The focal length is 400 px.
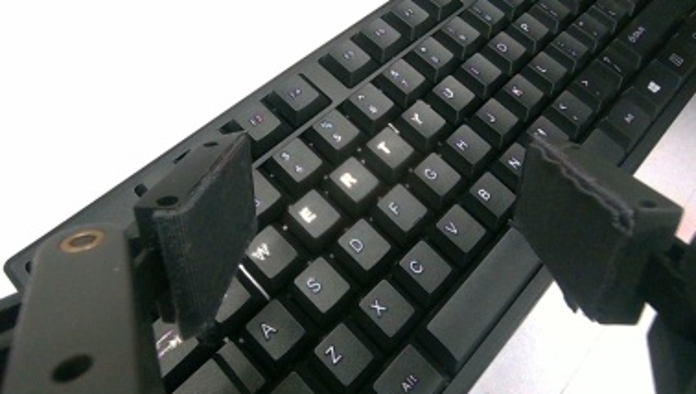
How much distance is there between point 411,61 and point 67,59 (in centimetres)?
15.1

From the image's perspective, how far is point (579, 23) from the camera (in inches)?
7.11

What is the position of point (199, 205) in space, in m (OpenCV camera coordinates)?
(-0.029, 0.002, 0.078)

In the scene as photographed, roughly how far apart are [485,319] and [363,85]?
0.318ft

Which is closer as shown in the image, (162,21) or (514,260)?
(514,260)

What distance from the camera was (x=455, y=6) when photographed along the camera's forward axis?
0.18 m

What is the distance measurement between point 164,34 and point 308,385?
0.551 ft

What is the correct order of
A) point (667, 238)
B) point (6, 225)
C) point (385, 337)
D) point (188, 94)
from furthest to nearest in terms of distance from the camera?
point (188, 94)
point (6, 225)
point (385, 337)
point (667, 238)

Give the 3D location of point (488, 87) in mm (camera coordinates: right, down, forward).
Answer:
(58, -45, 162)

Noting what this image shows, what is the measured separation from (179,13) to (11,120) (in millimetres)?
85

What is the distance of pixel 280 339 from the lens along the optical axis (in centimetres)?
11.8

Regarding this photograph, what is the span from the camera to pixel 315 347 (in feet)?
0.39

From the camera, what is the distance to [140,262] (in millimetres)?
71

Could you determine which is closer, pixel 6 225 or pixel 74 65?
pixel 6 225

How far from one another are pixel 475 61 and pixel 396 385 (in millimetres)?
129

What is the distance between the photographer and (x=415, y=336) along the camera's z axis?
0.12 meters

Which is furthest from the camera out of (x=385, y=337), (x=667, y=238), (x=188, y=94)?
(x=188, y=94)

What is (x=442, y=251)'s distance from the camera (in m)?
0.14

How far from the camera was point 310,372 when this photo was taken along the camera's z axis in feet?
0.39

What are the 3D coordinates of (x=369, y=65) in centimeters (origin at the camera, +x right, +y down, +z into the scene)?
(0.9, -5.4, 16.3)

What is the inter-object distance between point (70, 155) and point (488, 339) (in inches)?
6.65

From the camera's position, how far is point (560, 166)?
2.88 inches

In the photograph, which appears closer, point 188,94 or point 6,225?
point 6,225
